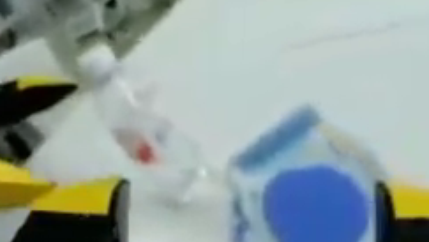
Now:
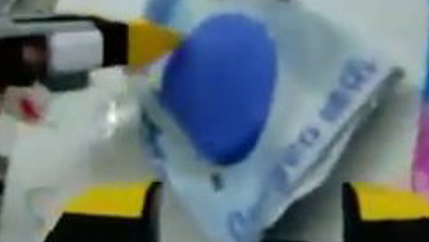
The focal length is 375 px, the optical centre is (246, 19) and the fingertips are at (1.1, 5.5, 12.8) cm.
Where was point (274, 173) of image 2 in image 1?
out of view
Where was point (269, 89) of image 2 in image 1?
[358, 235]
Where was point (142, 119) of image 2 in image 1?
[234, 209]
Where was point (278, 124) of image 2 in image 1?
out of view
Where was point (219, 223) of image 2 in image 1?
out of view
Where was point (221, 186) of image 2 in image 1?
out of view
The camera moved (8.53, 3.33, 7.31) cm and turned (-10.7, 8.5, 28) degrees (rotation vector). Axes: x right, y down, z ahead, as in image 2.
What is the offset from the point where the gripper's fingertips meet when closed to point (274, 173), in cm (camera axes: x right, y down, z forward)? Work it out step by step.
Same point in image 1: out of view, so can't triangulate
Estimated depth ≈ 14.0 cm
Right of the camera ≈ 1.1 cm
Down from the camera ≈ 6.2 cm
Offset = (right, down, depth) - fingertips = (1.1, 6.2, 14.0) - (1.1, 5.5, 12.8) = (0.0, 0.7, 1.2) cm
Between the fingers? maybe
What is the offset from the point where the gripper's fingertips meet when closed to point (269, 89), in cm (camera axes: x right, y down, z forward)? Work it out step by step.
Same point in image 1: (358, 235)
Lens distortion: too large to triangulate
Estimated depth ≈ 17.7 cm
Right of the camera = (x - centre x) * depth / focal length = (269 - 246) * 17.7 / 375 = 1.1 cm
Down from the camera = (y - centre y) * depth / focal length = (89 - 19) * 17.7 / 375 = 3.3 cm
Offset = (right, down, depth) - fingertips = (1.1, 3.3, 17.7) - (1.1, 5.5, 12.8) = (0.0, -2.2, 4.9) cm
Between the fingers? no
